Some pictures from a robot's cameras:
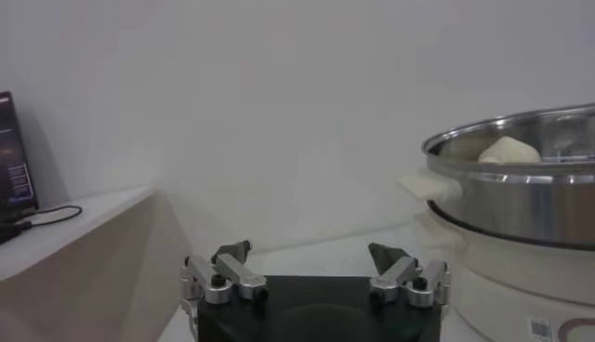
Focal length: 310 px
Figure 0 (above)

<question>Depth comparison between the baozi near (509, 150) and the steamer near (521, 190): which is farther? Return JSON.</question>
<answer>{"answer": "baozi"}</answer>
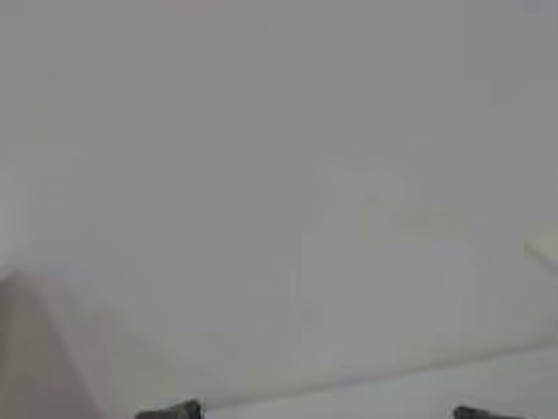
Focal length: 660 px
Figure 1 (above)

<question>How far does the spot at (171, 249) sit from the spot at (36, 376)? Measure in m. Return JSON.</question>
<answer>{"answer_m": 0.217}</answer>
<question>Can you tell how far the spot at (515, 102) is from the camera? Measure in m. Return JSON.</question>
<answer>{"answer_m": 0.620}</answer>
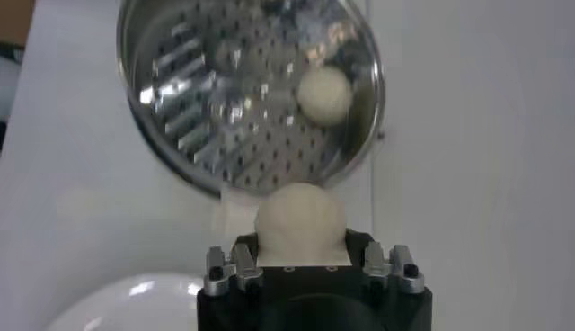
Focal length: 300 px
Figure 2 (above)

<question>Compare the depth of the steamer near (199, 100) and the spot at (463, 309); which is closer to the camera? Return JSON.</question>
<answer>{"answer": "steamer near (199, 100)"}</answer>
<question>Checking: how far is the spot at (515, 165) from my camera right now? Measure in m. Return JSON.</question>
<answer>{"answer_m": 0.702}</answer>
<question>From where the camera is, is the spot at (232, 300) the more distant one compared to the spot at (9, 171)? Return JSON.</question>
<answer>{"answer": false}</answer>
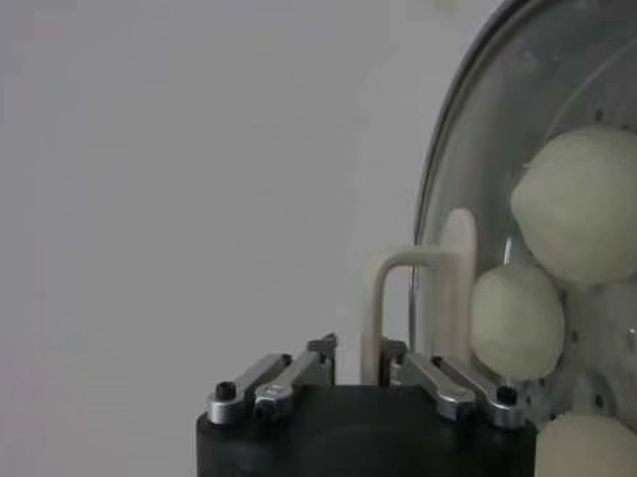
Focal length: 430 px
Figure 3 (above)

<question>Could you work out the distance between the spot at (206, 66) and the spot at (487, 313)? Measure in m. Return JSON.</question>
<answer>{"answer_m": 0.385}</answer>
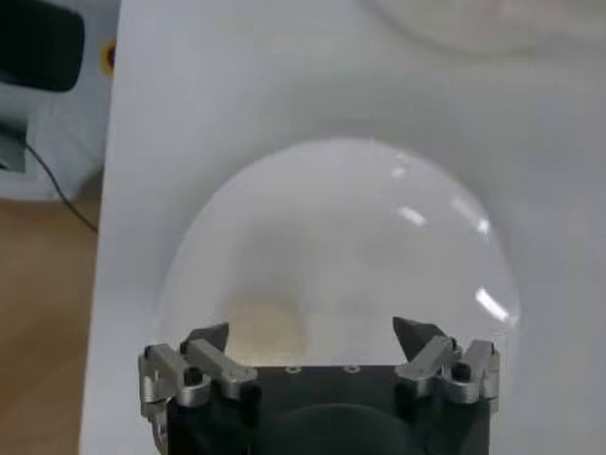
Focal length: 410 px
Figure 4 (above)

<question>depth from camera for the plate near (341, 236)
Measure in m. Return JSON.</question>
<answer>{"answer_m": 0.366}</answer>
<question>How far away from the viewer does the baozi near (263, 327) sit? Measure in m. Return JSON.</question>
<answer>{"answer_m": 0.355}</answer>
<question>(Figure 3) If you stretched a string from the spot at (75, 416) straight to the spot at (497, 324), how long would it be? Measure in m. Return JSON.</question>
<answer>{"answer_m": 0.444}</answer>
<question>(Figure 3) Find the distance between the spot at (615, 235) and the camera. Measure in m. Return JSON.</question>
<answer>{"answer_m": 0.178}</answer>
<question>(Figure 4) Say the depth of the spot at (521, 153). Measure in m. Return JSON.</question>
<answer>{"answer_m": 0.407}</answer>
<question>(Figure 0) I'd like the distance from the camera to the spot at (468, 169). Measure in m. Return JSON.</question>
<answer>{"answer_m": 0.298}</answer>
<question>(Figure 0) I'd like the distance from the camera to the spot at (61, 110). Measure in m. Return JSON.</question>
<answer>{"answer_m": 0.673}</answer>
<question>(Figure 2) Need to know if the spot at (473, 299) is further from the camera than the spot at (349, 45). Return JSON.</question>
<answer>{"answer": true}</answer>
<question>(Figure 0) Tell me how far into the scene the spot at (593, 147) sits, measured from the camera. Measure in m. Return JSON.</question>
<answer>{"answer_m": 0.416}</answer>
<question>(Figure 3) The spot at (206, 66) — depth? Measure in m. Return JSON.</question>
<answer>{"answer_m": 0.473}</answer>
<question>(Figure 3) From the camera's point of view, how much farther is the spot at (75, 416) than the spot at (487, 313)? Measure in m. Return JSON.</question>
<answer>{"answer_m": 0.188}</answer>
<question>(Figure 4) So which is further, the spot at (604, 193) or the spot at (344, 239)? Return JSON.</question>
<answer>{"answer": "spot at (604, 193)"}</answer>
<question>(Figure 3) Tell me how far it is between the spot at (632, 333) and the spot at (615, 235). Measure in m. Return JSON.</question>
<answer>{"answer_m": 0.065}</answer>
